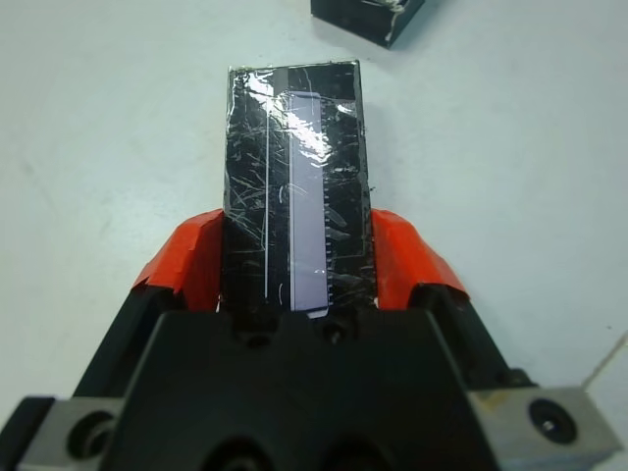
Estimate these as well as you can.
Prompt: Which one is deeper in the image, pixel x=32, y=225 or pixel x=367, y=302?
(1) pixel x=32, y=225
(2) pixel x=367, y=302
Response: 1

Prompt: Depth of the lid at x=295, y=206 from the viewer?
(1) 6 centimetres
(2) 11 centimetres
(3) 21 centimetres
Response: 2

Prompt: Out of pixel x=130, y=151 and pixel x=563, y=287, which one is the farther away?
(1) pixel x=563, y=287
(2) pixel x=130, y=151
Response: 2

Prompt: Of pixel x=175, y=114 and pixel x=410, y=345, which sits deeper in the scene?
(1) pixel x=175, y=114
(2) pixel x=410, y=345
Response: 1

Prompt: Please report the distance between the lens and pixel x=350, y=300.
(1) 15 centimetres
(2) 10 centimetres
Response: 2

